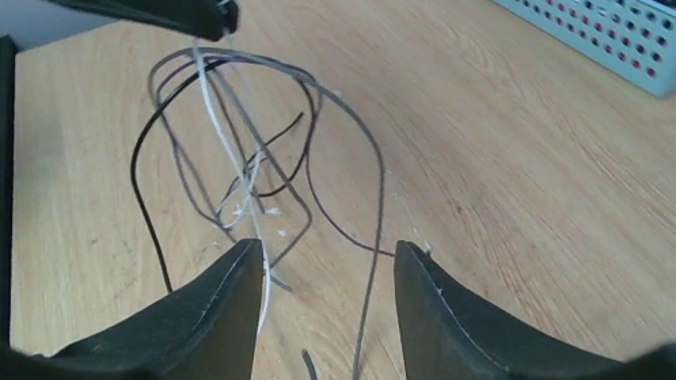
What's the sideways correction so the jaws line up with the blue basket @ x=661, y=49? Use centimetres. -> right 26.1 centimetres
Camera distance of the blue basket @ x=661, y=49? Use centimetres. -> 42.4 centimetres
